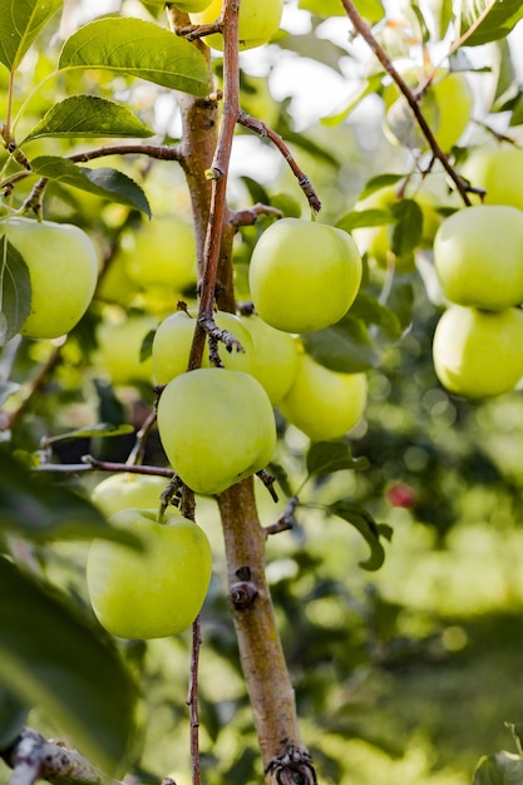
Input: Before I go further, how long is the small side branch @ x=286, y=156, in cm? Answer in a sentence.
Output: The physical length of the small side branch @ x=286, y=156 comes to roughly 7.3 cm.
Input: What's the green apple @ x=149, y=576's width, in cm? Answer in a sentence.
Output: Measured across, the green apple @ x=149, y=576 comes to 7.4 cm.
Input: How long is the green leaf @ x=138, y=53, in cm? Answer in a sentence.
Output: The estimate for the length of the green leaf @ x=138, y=53 is 8.7 cm.
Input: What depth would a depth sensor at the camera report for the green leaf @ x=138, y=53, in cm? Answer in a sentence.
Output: In camera coordinates, the green leaf @ x=138, y=53 has a depth of 83.5 cm.
